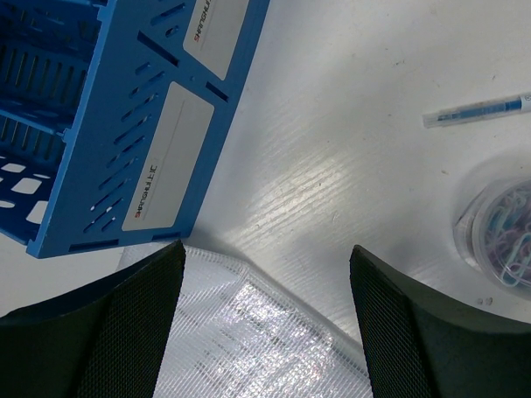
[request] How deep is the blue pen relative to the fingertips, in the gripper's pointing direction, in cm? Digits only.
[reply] 9.8
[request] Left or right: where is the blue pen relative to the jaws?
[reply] right
